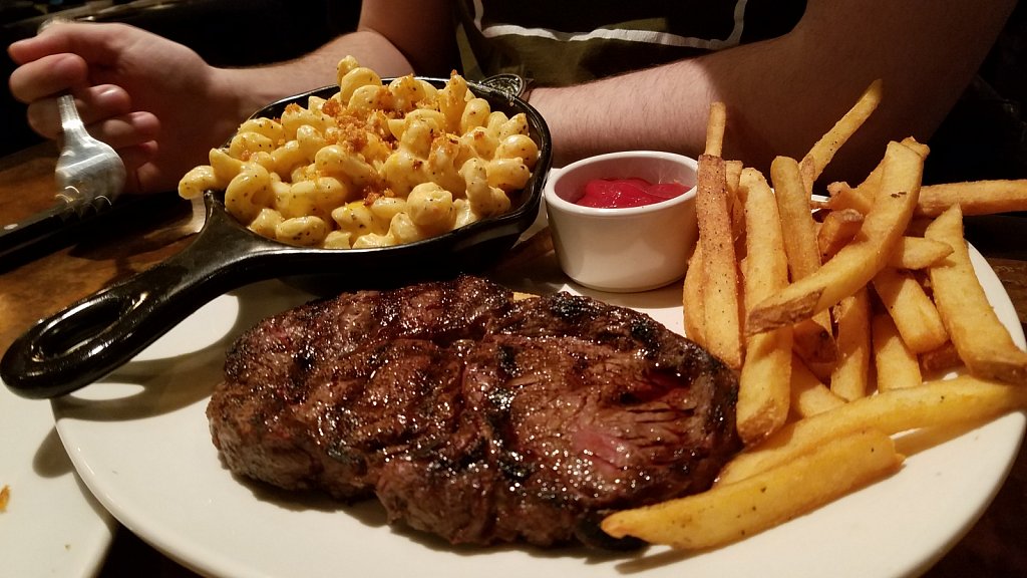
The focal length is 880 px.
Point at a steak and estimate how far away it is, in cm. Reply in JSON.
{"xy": [474, 407], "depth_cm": 27.2}
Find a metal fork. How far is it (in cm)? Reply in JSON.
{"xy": [85, 165], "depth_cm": 46.1}
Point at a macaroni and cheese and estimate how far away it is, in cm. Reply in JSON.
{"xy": [370, 165], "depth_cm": 38.0}
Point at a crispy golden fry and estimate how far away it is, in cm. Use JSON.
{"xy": [761, 497], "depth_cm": 24.3}
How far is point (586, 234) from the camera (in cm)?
35.4
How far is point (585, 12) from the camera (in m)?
0.521
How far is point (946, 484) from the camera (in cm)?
25.0
